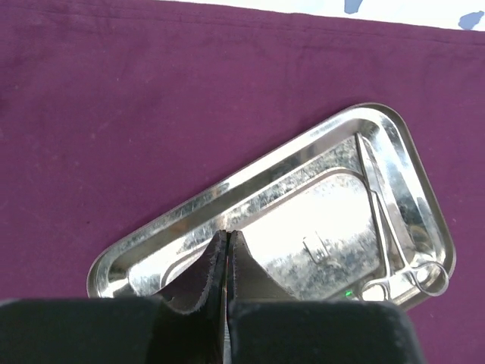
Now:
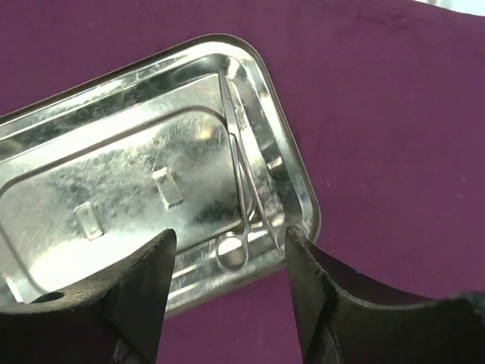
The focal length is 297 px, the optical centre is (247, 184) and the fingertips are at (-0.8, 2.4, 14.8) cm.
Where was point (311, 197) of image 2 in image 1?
[443, 234]
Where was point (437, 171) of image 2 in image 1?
out of view
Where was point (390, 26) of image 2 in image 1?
out of view
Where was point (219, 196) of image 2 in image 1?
[361, 247]
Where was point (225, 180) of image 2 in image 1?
[366, 231]
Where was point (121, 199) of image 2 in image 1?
[275, 264]
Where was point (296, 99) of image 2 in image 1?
[429, 150]
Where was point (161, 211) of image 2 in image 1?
[311, 268]
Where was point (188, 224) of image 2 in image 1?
[334, 275]
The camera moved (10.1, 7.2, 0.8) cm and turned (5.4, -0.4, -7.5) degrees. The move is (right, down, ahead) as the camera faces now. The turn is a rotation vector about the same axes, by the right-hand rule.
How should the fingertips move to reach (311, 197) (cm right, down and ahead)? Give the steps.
In image 1: (443, 234)
Lens distortion: small
Without the rotation = (443, 234) rotated by (-5.4, 0.4, 7.5) degrees = (441, 290)
Shift in x = 441 - 311 = 130 px
Pixels from centre = 441 - 247 = 194 px
Depth = (focal length × move right - pixels from centre × move ahead) / shift = (297 × 10.1 - 194 × 0.8) / 130 = (2999.7 - 155.2) / 130 = 2844.5 / 130 = 21.9 cm
Right of the camera = (x - centre x) × depth / focal length = (311 - 247) × 21.9 / 297 = 4.7 cm
Down from the camera = (y - centre y) × depth / focal length = (197 - 184) × 21.9 / 297 = 1.0 cm
Offset = (right, down, depth) - fingertips = (4.7, 1.0, 21.9) - (-0.8, 2.4, 14.8) = (5.5, -1.4, 7.1) cm
Between the fingers? no
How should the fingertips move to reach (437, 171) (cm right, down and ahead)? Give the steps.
In image 1: out of view, so can't triangulate
Estimated depth ≈ 22.7 cm
Right of the camera ≈ 14.8 cm
Down from the camera ≈ -1.0 cm
Offset = (right, down, depth) - fingertips = (14.8, -1.0, 22.7) - (-0.8, 2.4, 14.8) = (15.6, -3.4, 7.9) cm
Between the fingers? no
